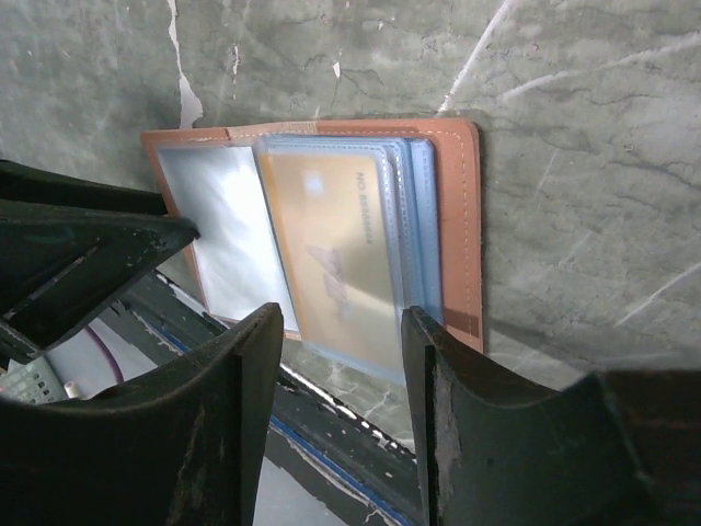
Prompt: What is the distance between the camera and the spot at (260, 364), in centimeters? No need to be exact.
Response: It's roughly 12 cm from the lens.

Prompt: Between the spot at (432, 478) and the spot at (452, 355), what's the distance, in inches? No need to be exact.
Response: 1 in or so.

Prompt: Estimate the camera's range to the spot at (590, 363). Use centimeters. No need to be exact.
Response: 13 cm.

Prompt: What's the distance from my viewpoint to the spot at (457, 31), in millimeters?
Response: It's 111 mm away.

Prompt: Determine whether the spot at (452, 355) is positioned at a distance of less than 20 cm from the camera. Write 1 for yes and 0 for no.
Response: 1

